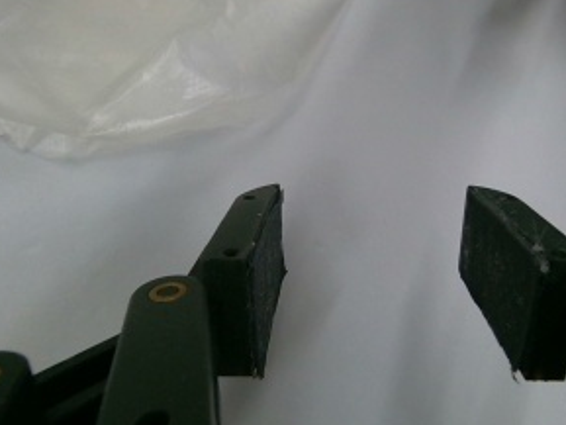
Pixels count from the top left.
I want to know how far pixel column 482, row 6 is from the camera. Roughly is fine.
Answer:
20 centimeters
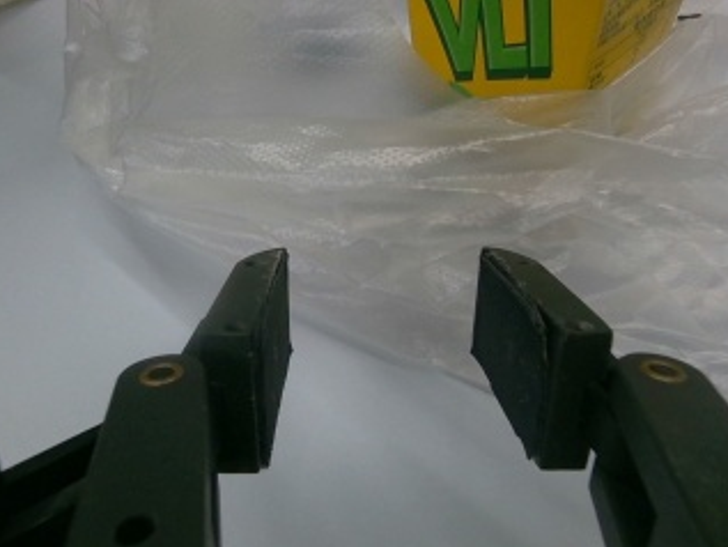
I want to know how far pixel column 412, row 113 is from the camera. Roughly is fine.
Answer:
19 centimeters
